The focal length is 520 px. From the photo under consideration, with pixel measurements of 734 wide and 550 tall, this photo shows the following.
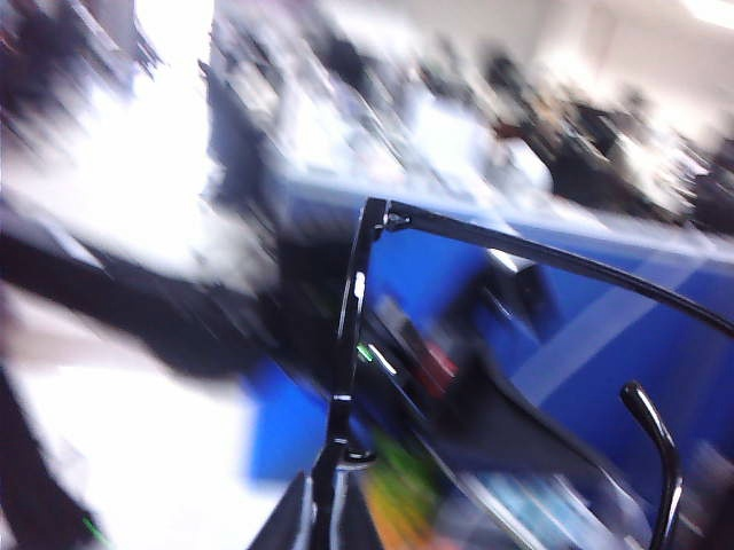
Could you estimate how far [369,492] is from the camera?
2.212ft

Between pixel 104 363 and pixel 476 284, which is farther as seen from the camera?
pixel 104 363

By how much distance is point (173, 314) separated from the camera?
0.36 metres

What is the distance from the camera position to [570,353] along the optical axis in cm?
71.6

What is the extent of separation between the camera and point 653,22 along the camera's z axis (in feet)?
13.51

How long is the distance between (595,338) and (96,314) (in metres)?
0.61

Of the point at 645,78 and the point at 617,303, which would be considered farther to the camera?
the point at 645,78

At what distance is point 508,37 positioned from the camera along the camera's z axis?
458.0 cm

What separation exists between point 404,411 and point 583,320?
50.5cm

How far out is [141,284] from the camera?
1.210 feet

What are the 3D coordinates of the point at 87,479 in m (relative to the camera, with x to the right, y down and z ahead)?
(-0.369, 0.266, 0.675)

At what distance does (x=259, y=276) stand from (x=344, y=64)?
394.5 cm

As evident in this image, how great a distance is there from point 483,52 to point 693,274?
173.44 inches

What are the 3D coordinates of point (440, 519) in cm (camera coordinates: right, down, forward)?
(9.1, 33.2, 70.5)

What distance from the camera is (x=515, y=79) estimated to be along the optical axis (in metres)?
4.59

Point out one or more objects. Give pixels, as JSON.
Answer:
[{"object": "black glasses", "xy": [345, 345]}]

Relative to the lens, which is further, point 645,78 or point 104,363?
point 645,78

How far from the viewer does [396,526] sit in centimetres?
66.5
